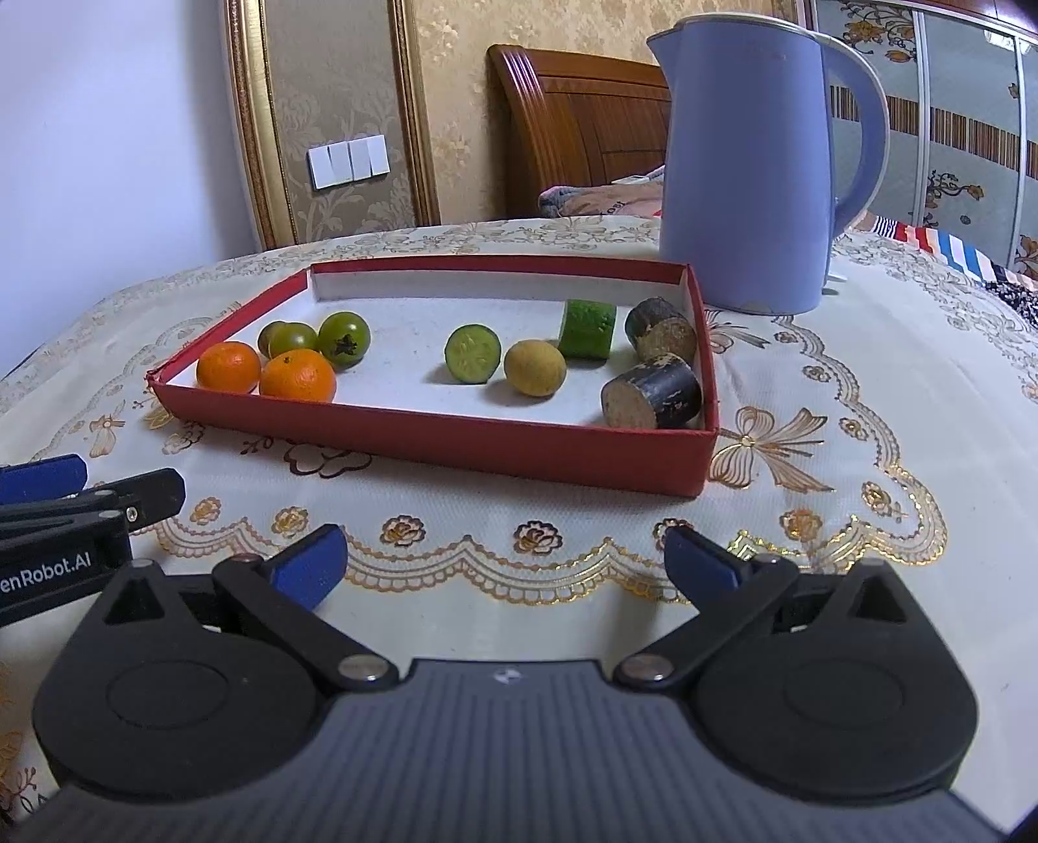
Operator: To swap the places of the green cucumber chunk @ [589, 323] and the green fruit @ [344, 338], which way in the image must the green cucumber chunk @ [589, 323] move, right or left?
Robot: left
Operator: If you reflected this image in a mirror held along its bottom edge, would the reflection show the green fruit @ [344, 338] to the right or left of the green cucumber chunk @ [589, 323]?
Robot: left
